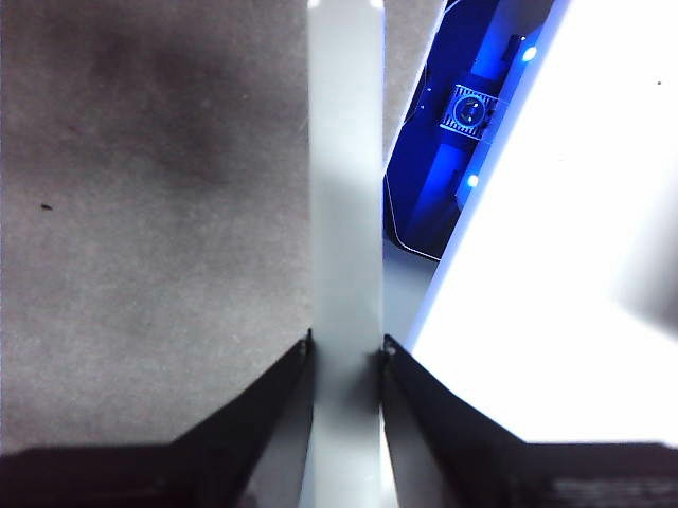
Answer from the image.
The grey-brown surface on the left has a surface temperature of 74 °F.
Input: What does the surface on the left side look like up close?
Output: It is a mottled grey-brown with fine speckles and a few small dark marks.
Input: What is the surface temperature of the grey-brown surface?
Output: 74 °F
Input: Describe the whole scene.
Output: Dark gripper fingers at the bottom meet around a long, pale strip that runs up the middle of the view. To the left is a speckled grey-brown surface, and to the right is a very bright white area. Between the strip and the white area there is a dark blue section with a camera-like round part and two glowing spots.
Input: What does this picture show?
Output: It shows a close view of a gripper at a long, pale strip, with a grey-brown surface on one side and a bright white area with a blue-lit section on the other.
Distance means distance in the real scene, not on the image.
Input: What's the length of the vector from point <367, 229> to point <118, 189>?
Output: approx. 17.3 cm
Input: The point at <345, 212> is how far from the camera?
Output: approx. 11.6 cm
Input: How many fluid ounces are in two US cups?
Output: 16 fluid ounces
